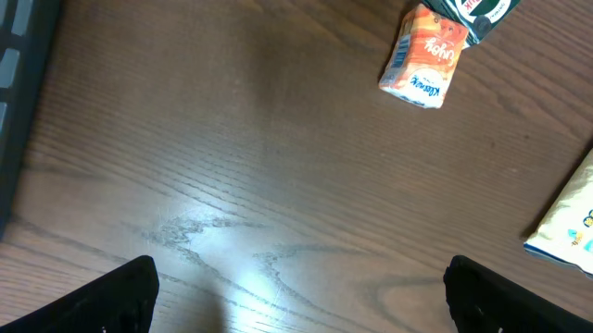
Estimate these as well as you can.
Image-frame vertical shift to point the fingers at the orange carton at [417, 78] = Up.
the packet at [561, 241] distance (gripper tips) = 37.0cm.
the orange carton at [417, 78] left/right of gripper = Right.
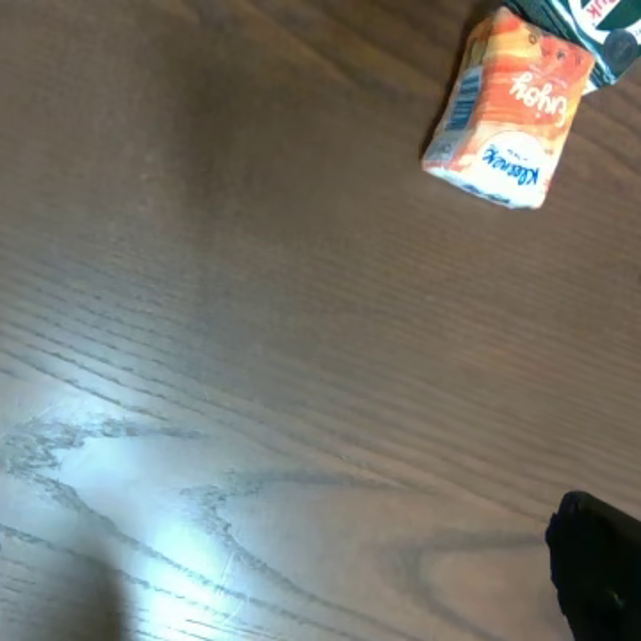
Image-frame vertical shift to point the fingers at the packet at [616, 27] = Up.
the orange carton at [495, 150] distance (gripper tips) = 21.5cm.
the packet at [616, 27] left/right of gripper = Right.
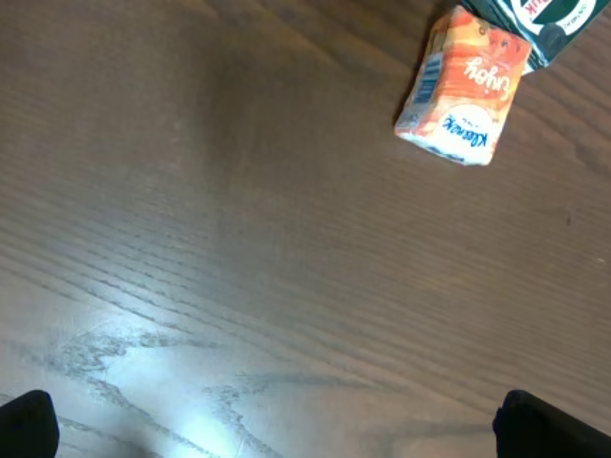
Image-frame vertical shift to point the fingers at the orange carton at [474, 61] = Up.
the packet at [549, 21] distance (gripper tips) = 27.7cm.
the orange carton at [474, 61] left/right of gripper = Right.
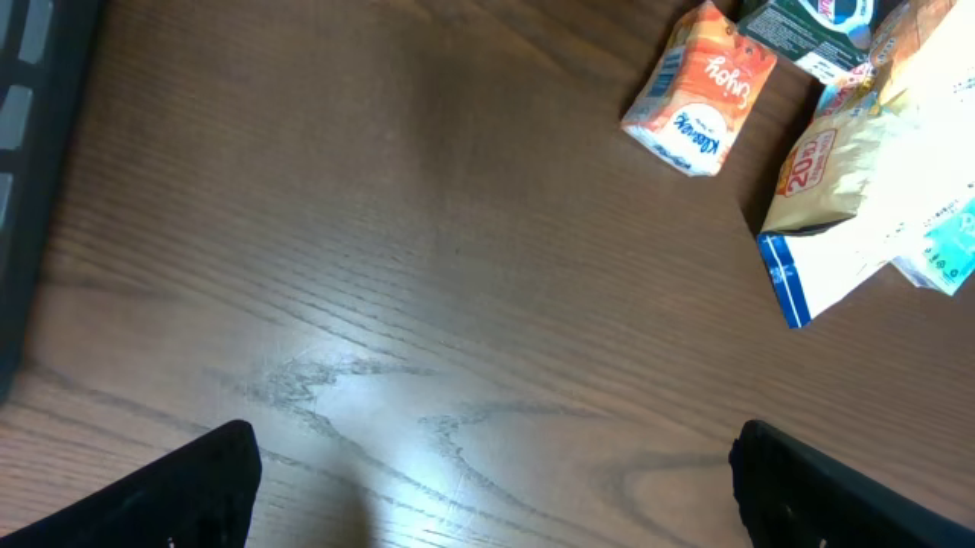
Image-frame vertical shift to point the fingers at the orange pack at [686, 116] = Up.
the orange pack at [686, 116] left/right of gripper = Right.
